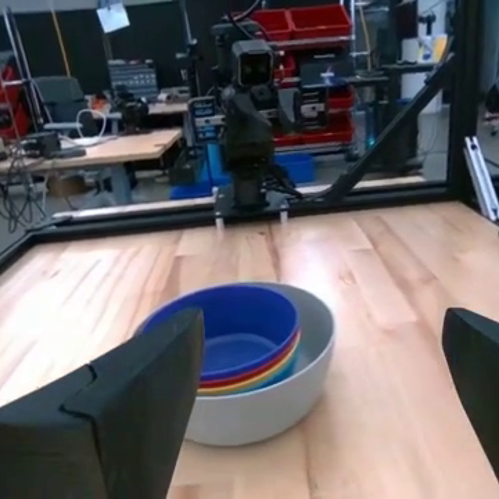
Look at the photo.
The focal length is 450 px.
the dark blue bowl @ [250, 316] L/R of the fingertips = left
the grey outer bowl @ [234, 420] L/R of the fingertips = left
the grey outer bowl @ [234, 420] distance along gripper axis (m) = 0.138
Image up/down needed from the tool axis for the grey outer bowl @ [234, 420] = down
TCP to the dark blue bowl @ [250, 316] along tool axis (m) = 0.251
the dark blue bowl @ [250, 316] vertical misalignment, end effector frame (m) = 0.129 down
